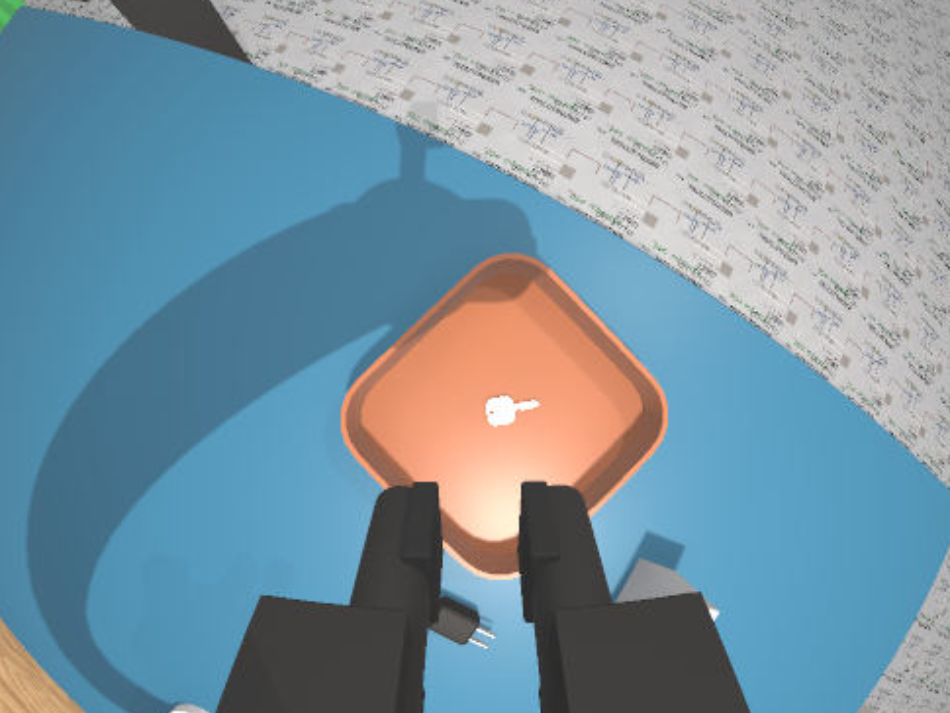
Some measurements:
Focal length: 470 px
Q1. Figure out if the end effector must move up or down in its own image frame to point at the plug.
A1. The answer is down.

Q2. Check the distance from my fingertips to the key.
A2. 285 mm in a straight line.

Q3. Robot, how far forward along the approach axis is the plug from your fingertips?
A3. 154 mm more.

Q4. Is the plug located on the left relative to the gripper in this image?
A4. Yes.

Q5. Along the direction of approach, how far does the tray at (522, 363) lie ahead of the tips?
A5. Around 278 mm forward.

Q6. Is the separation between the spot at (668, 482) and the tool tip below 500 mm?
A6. Yes.

